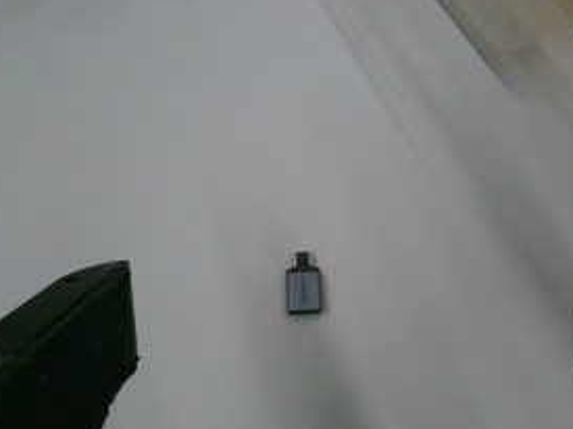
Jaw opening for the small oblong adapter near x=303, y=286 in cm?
1.4 centimetres
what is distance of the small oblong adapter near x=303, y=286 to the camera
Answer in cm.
18.7 centimetres
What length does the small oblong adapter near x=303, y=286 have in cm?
2.6 centimetres
